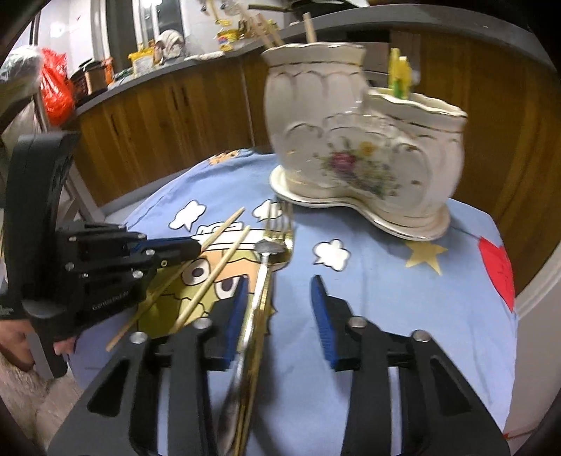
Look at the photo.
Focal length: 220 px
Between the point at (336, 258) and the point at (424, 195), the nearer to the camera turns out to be the point at (424, 195).
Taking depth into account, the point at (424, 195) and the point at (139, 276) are 0.190 meters apart.
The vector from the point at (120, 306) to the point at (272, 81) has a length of 0.182 meters.
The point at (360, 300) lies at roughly 0.137 meters from the camera.
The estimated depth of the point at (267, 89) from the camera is 0.145 meters.
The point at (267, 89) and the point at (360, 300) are 0.174 meters apart.
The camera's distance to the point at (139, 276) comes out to 0.108 meters.
